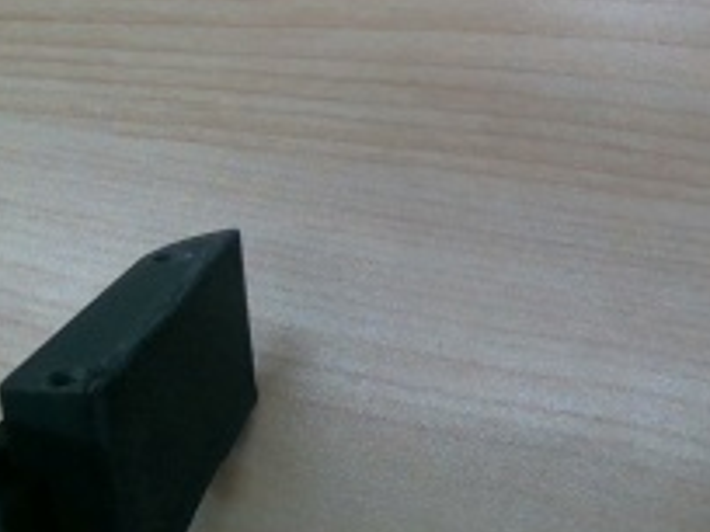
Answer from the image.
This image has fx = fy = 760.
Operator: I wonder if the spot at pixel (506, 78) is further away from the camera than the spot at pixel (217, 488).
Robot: Yes
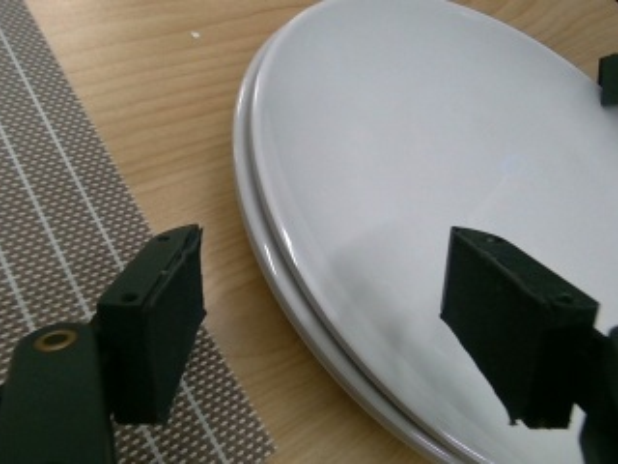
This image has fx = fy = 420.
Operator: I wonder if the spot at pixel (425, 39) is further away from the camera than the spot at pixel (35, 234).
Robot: Yes
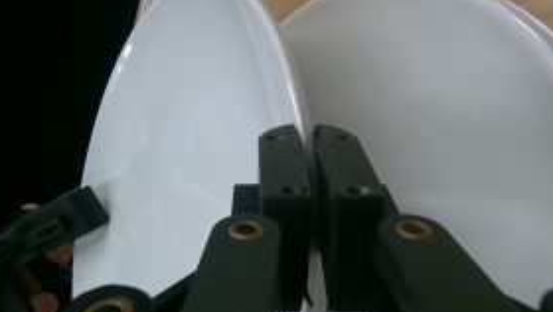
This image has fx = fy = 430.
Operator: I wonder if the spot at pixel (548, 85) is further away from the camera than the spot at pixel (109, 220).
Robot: No
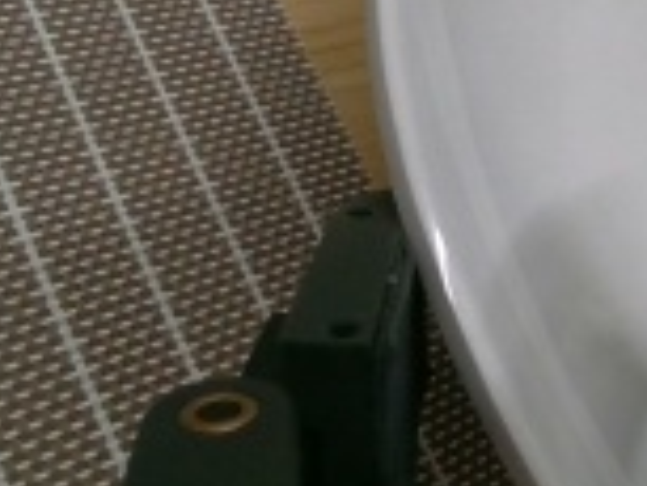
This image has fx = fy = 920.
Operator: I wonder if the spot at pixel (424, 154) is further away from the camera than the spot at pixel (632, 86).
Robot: No
